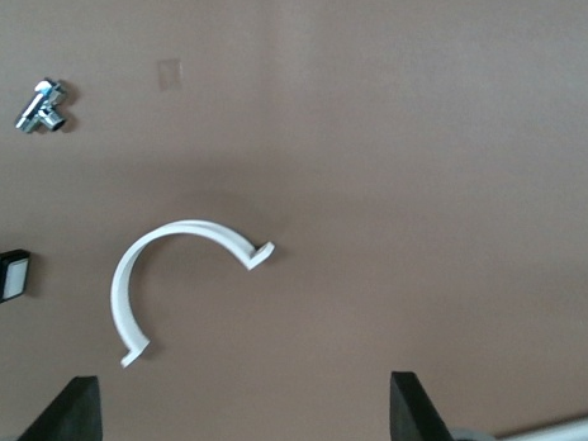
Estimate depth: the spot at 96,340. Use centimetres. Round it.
53 centimetres
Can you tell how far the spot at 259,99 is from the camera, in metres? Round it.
0.46 metres
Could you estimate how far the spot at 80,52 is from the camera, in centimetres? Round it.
46 centimetres
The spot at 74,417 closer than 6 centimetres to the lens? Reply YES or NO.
NO
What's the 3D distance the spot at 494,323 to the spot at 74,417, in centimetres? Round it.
43 centimetres
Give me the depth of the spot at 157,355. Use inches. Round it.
21 inches
